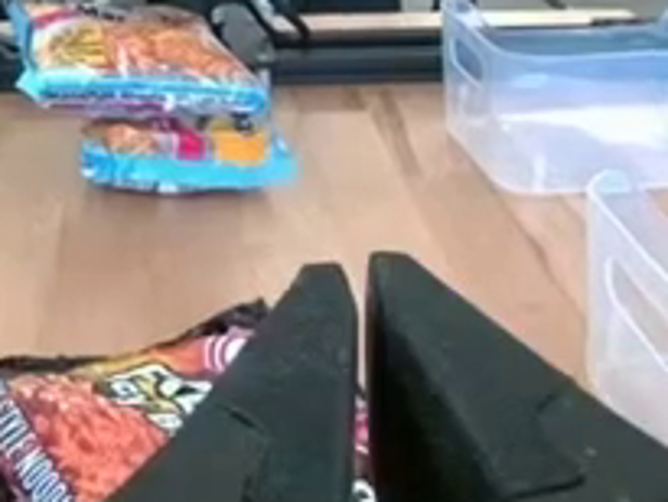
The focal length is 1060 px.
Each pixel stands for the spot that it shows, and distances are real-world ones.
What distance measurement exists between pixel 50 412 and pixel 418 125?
0.45 meters

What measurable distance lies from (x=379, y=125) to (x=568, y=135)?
136 millimetres

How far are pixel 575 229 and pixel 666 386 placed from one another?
0.21 m

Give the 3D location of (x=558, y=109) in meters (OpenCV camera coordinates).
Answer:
(0.119, -0.077, 0.580)

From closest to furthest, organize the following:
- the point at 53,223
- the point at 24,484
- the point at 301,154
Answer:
the point at 24,484 → the point at 53,223 → the point at 301,154

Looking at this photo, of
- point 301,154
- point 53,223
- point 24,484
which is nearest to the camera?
point 24,484

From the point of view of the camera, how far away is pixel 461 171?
2.024ft

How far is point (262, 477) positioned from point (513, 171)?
0.54 m

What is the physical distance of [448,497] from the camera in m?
0.07

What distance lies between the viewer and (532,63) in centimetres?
56.7

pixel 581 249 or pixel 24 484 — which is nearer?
pixel 24 484

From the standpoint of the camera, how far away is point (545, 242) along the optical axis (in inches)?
21.26

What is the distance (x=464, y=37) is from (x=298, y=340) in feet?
1.79

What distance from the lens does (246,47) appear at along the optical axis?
75.2cm

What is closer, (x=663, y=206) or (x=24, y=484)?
(x=24, y=484)

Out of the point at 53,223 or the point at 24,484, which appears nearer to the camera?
the point at 24,484

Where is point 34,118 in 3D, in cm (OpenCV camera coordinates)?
(-19.5, -8.5, 67.1)

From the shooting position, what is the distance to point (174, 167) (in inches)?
22.28

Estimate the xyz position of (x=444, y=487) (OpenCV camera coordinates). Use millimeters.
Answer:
(7, 16, 74)

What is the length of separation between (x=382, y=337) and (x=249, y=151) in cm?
48.8

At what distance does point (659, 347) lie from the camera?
352 millimetres

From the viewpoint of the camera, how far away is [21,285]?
1.581ft

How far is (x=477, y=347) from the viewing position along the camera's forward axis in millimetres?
88
